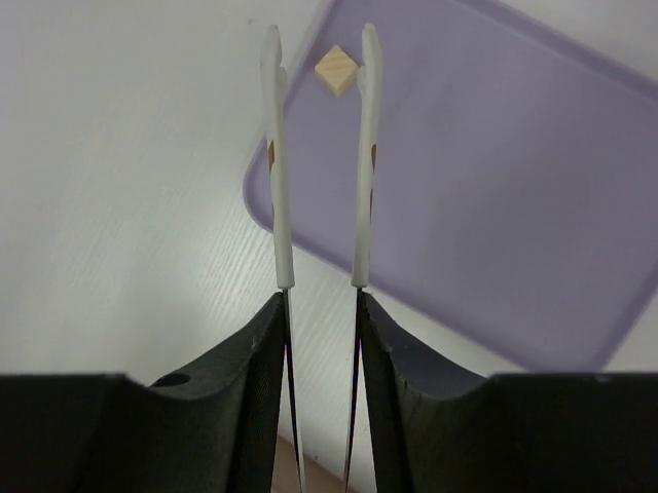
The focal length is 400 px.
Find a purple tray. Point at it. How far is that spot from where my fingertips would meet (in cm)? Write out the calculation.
Where the fingertips would meet: at (321, 303), depth: about 14.9 cm
Purple tray: at (515, 215), depth: about 29.5 cm
Forward = object depth - fingertip depth = 29.5 - 14.9 = 14.6 cm
Right of the fingertips: about 14.1 cm
Down from the fingertips: about -4.5 cm
Total distance = sqrt(forward^2 + right^2 + down^2) = sqrt(14.6^2 + 14.1^2 + (-4.5)^2) = 20.8 cm
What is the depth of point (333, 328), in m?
0.320
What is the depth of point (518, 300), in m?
0.302
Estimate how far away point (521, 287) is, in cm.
30.0
